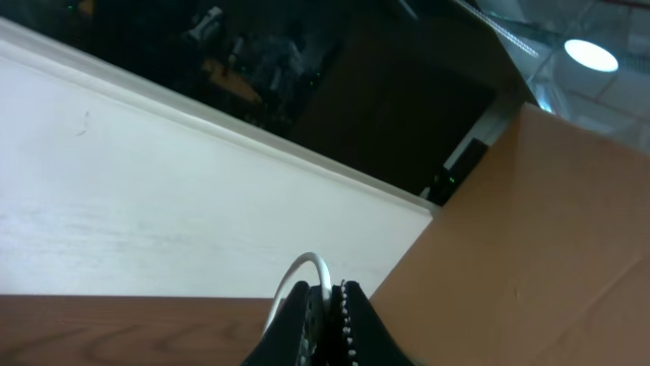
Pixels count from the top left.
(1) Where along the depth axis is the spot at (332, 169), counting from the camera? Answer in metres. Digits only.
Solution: 0.697
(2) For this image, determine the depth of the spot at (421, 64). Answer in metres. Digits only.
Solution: 0.759
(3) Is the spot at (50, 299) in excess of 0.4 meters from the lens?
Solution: Yes
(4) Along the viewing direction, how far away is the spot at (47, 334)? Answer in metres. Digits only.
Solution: 0.475
